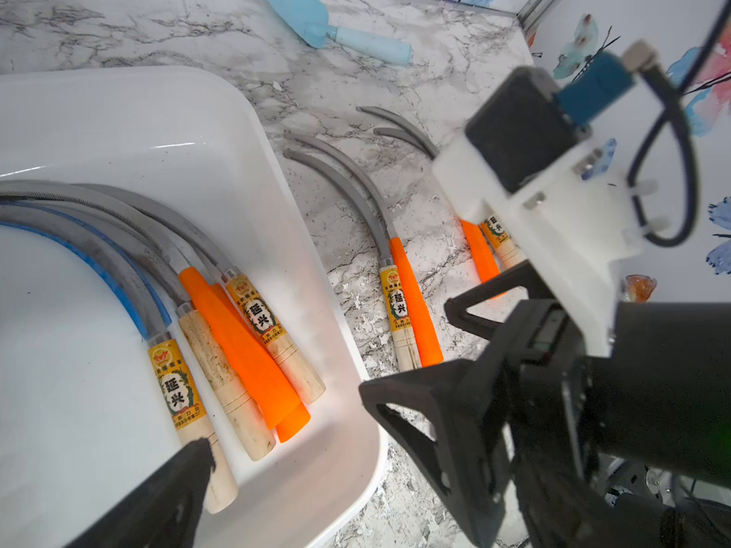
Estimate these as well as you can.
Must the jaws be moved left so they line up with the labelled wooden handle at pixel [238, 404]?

Yes

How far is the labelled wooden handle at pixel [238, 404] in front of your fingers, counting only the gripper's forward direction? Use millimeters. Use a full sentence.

Moving straight along its axis, the tool tip reaches the level of the labelled wooden handle at pixel [238, 404] after 116 millimeters.

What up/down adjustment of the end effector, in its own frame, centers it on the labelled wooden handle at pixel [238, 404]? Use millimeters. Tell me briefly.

You'd move 109 millimeters down.

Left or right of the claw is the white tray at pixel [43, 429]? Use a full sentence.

To center on the white tray at pixel [43, 429], the arm must translate left.

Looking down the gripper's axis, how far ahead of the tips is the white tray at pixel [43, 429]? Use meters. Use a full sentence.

The gripper's remaining advance to be level with the white tray at pixel [43, 429] is 0.089 meters.

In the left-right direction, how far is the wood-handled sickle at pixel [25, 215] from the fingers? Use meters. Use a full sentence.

To line the gripper up with the wood-handled sickle at pixel [25, 215], it needs to move 0.255 meters left.

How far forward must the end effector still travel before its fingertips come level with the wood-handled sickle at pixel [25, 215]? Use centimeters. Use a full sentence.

The forward distance from the fingertips along the gripper's axis to the wood-handled sickle at pixel [25, 215] is 16.9 centimeters.

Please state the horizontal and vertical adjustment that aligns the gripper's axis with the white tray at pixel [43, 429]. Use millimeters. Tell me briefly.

Go 226 millimeters left and 102 millimeters down.

